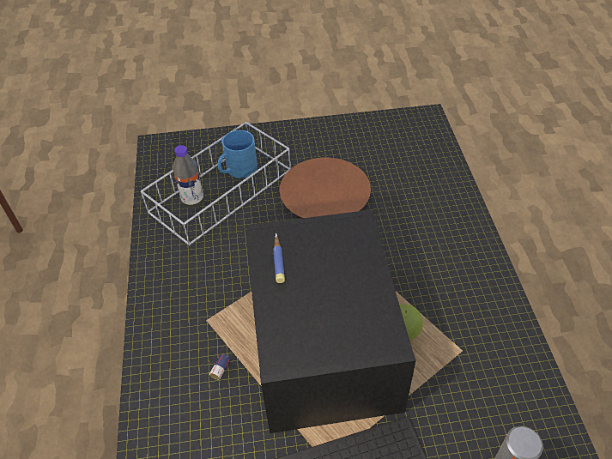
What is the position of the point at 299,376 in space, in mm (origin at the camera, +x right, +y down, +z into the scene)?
(-11, 264, 1112)

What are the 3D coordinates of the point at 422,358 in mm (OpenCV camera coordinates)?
(259, 286, 1370)

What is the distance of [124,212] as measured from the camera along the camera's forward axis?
2.830 m

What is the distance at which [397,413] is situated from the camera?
128.4cm

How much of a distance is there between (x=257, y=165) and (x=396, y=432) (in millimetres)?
869

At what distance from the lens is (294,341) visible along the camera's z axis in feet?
3.810

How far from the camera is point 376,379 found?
1158mm

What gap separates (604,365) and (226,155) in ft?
5.188

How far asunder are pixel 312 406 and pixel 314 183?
71.8 cm

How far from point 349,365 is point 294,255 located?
281 mm

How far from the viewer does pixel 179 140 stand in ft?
6.194

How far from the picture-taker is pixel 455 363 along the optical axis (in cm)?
136.1

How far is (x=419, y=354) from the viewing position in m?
1.376

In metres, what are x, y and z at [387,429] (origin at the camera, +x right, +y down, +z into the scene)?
(0.165, 0.405, 1.249)

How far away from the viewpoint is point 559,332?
2342 millimetres

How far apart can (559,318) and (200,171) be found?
1512mm

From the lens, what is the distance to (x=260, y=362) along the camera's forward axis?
1.134 m
